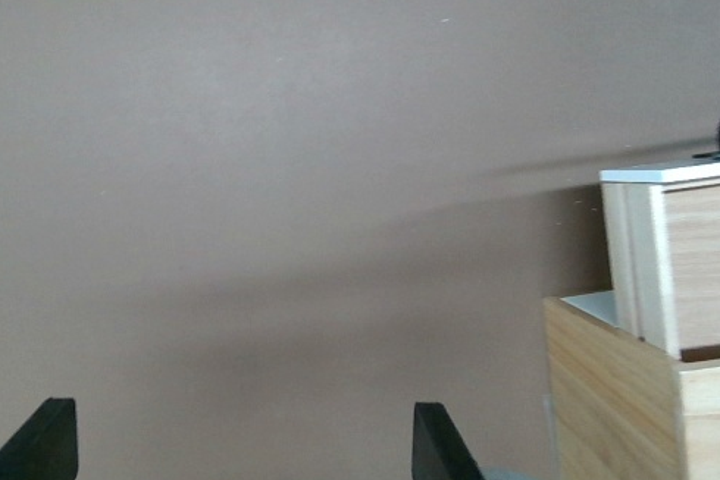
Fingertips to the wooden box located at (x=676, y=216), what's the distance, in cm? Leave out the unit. 39.4
